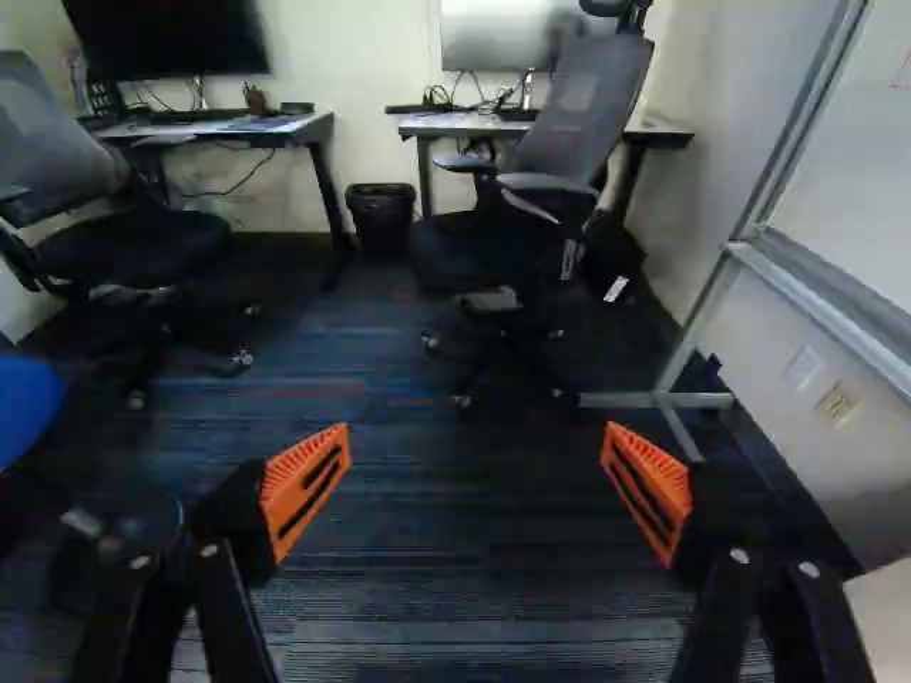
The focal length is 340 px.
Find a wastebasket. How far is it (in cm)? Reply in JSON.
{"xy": [382, 221], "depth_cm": 190.6}
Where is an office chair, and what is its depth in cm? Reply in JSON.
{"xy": [570, 127], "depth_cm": 91.8}
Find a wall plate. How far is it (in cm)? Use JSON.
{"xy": [839, 406], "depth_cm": 83.1}
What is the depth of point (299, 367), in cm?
139.3
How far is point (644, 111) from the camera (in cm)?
178.3
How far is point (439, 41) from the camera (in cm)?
156.6
